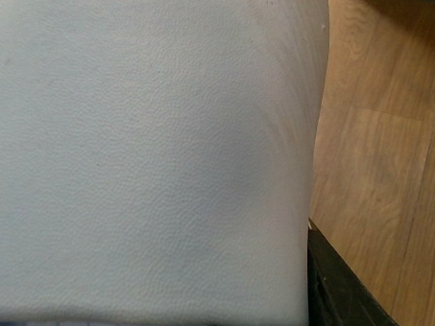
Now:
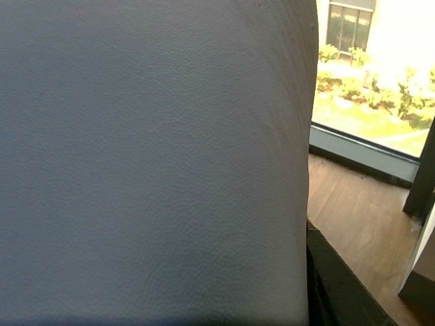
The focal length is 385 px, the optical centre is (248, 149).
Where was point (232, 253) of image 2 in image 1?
moved
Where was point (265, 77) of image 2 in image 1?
moved
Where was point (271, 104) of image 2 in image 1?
moved
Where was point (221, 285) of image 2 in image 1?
moved
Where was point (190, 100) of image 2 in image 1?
moved
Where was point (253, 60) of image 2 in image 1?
moved
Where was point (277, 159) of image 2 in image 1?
moved
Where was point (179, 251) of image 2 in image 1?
moved
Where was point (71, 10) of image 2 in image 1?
moved
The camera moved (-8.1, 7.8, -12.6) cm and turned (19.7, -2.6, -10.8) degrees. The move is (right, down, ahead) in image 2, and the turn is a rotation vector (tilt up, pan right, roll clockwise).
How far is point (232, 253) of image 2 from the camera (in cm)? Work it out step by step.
In image 1: it moved, so can't triangulate
Depth by eye: about 6.2 cm
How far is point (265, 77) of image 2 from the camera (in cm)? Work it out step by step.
In image 1: it moved, so can't triangulate
Depth by eye: about 7.0 cm
